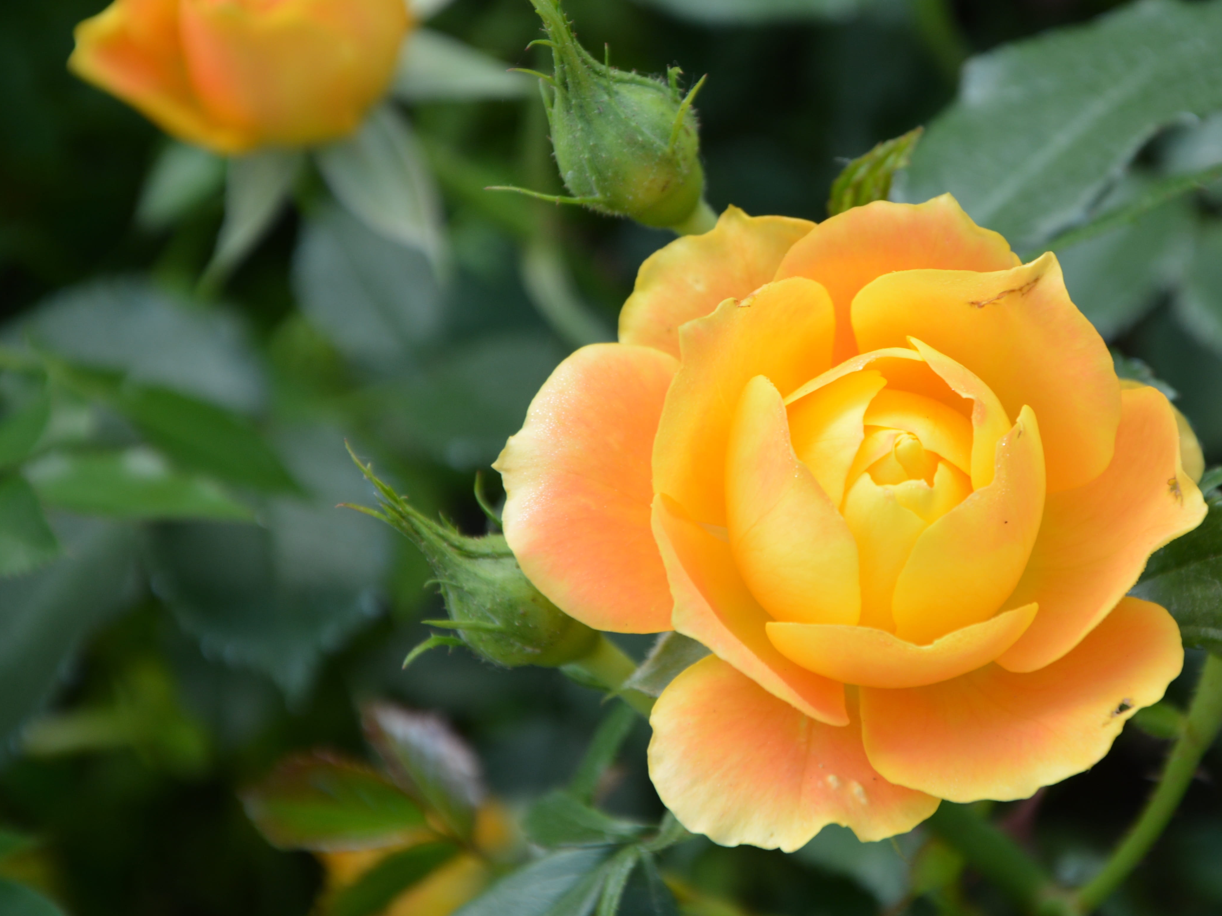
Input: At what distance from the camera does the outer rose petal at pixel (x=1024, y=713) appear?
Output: Roughly 15.1 centimetres from the viewpoint.
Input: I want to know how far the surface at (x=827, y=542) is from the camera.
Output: Around 14.6 centimetres.
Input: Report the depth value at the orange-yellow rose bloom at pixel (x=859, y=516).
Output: It's 15.0 centimetres away.
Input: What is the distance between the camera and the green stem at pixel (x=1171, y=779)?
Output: It's 17.5 centimetres away.
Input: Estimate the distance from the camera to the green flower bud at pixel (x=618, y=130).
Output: About 16.4 centimetres.
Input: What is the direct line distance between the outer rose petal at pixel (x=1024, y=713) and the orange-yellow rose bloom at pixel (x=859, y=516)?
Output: They're about 2.1 centimetres apart.
